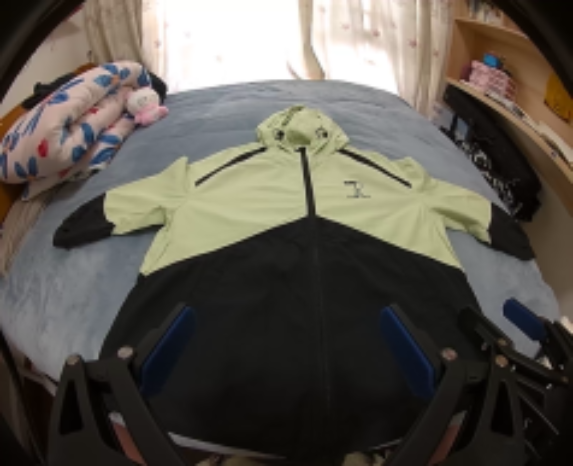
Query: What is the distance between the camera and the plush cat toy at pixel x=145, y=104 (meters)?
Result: 0.678 m, roughly.
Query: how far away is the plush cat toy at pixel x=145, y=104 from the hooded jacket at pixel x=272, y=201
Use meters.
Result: Looks like 0.831 m.
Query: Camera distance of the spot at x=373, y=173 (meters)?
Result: It's roughly 0.470 m from the lens.
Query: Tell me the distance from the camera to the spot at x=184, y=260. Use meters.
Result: About 0.324 m.
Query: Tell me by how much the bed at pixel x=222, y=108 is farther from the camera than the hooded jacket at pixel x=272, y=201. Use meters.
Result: That's about 0.355 m.
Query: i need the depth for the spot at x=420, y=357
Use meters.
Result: About 0.066 m.
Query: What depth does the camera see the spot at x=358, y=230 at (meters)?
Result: Somewhere near 0.365 m.
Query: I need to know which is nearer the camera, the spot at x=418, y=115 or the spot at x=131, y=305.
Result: The closer one is the spot at x=131, y=305.
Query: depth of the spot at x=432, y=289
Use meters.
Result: Somewhere near 0.283 m.
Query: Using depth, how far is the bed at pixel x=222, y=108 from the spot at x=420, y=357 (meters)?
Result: The distance is about 0.976 m.
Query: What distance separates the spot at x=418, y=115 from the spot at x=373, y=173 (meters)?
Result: About 0.688 m.
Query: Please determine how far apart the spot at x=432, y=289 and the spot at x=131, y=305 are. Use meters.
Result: Straight line: 0.463 m.
